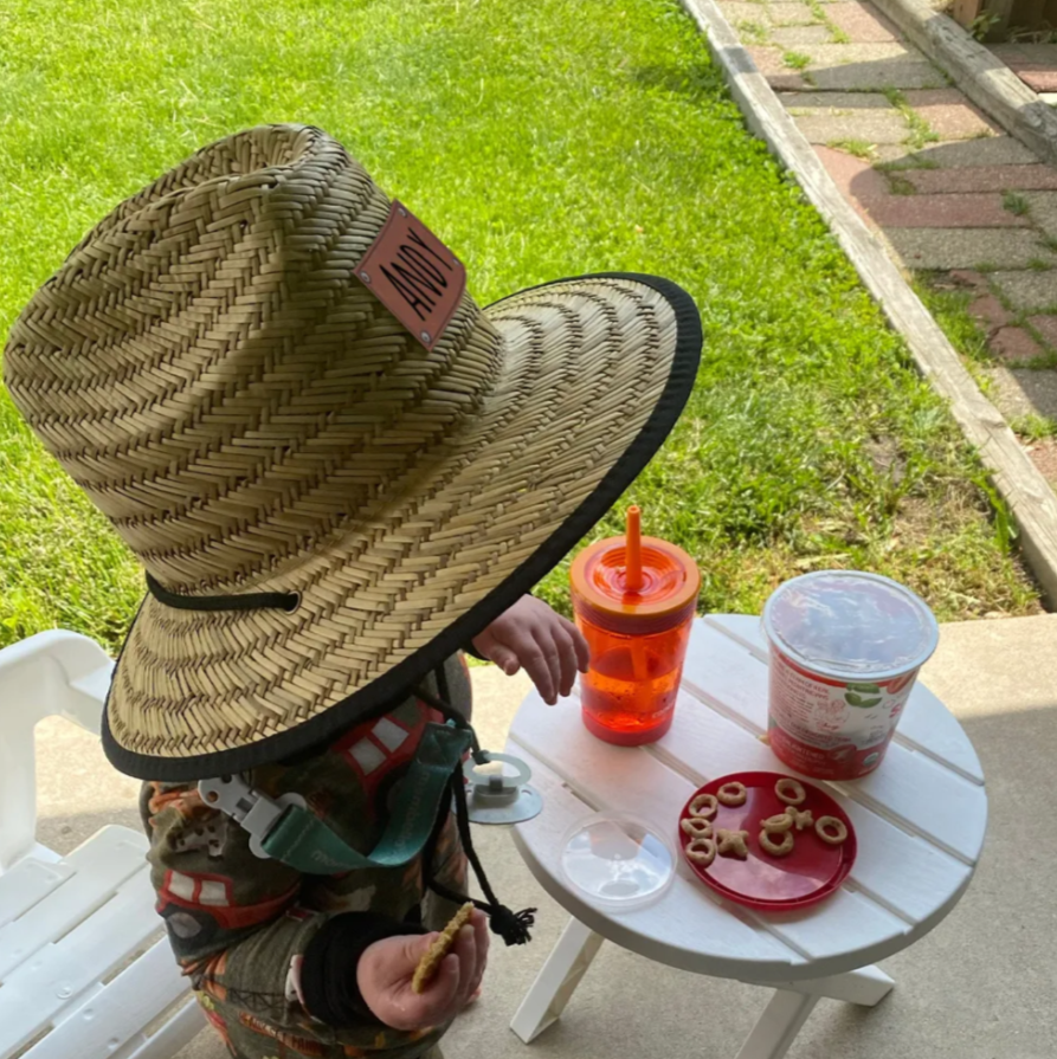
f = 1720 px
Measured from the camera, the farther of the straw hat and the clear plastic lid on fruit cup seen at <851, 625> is the clear plastic lid on fruit cup.
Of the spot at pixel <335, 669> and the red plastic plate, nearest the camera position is the spot at pixel <335, 669>.
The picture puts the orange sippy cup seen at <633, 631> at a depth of 1093 millimeters.
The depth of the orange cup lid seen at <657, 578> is 1112 millimeters.
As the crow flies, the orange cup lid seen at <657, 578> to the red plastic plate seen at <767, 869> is 196 millimeters.
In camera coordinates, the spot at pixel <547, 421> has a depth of 936 millimeters.
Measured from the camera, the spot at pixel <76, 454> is 932 millimeters away.
